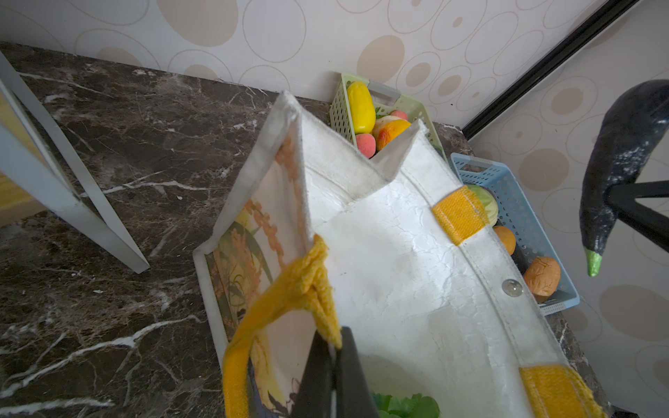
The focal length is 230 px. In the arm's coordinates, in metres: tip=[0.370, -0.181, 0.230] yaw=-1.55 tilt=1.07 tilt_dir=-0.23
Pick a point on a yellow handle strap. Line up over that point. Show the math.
Yellow handle strap: pixel (300, 289)
Where the gripper would land: (251, 356)
Error right in the image ≈ -0.020 m, after correcting for the viewing angle (in raw pixels, the point is right of the landing spot)
Error up in the image ≈ 0.014 m
Image right, in the arm's axes = (cos(yaw), sin(yaw)) = (cos(-1.55), sin(-1.55)) = (0.021, -1.000)
Image up, in the arm's axes = (-sin(yaw), cos(yaw)) = (1.000, 0.021)
Move = error right × image right + error up × image up = -0.020 × (0.021, -1.000) + 0.014 × (1.000, 0.021) = (0.014, 0.020) m
New position = tip + move = (0.370, -0.181) + (0.014, 0.020) = (0.384, -0.161) m
Distance to move = √(0.014² + 0.020²) = 0.024 m
Already lined up (within 0.02 m)? 0.024 ≥ 0.02, so no
